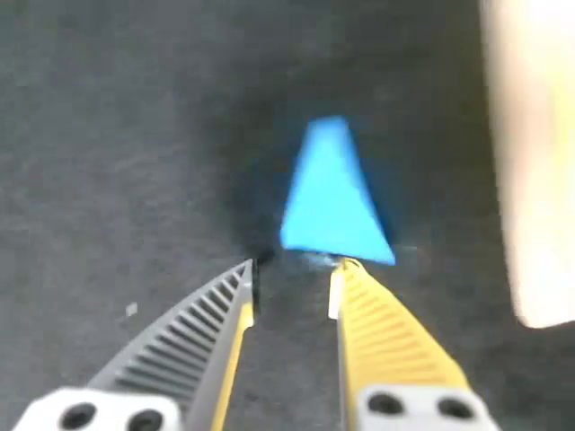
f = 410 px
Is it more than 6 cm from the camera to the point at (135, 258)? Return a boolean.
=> true
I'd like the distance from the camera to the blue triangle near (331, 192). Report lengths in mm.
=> 116 mm or so.
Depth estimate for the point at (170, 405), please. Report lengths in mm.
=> I'd say 71 mm.
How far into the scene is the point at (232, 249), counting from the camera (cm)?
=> Maybe 12.3 cm.
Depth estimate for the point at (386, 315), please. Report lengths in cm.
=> Estimated at 10.1 cm.
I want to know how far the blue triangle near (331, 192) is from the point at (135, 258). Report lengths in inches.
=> 2.5 in
